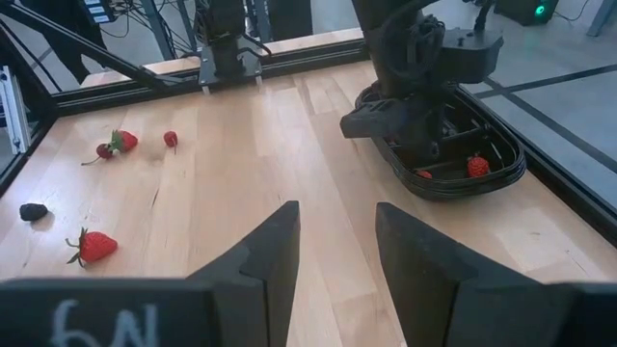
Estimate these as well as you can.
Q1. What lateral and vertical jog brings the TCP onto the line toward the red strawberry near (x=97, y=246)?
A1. left: 246 millimetres, then down: 141 millimetres

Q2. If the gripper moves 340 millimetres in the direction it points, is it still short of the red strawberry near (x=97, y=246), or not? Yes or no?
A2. no

